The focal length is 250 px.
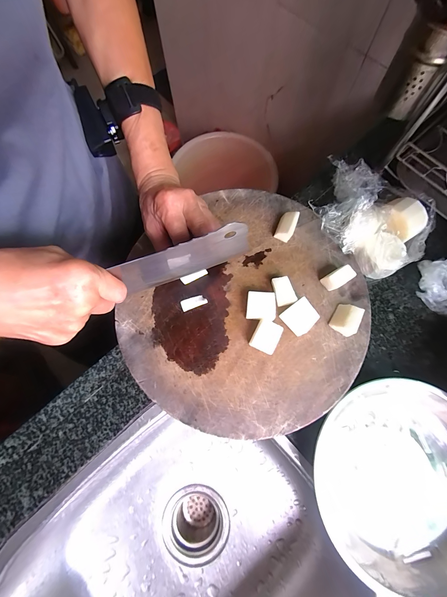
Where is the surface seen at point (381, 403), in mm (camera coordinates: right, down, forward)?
(192, 128, 310)

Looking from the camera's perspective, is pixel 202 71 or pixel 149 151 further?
pixel 202 71

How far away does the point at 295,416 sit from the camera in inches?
11.02

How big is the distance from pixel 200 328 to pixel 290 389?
125 mm

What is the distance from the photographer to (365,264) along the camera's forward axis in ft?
1.160

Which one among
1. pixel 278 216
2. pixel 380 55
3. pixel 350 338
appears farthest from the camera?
pixel 380 55

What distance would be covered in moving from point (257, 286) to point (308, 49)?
67.3 centimetres

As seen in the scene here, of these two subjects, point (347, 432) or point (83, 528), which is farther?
point (83, 528)

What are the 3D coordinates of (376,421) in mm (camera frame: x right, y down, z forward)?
(186, 150, 312)

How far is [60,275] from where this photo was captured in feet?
0.621

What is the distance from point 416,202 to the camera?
0.342 metres

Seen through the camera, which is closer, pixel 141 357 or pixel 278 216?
pixel 141 357

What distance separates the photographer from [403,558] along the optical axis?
0.270m

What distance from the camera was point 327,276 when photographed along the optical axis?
0.308m

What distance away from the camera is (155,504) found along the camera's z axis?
1.410 ft

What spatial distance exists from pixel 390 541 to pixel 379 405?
0.140 metres

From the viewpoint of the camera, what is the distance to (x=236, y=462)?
0.435m

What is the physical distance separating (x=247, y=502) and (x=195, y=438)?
131 millimetres

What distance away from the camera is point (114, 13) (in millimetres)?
263

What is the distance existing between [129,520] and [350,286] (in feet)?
1.649

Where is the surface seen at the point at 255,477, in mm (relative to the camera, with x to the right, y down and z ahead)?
(54, 301, 430)

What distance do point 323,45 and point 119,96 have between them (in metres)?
0.579

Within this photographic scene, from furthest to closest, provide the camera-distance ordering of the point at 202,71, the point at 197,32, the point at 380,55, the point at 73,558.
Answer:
the point at 202,71 > the point at 197,32 > the point at 380,55 > the point at 73,558
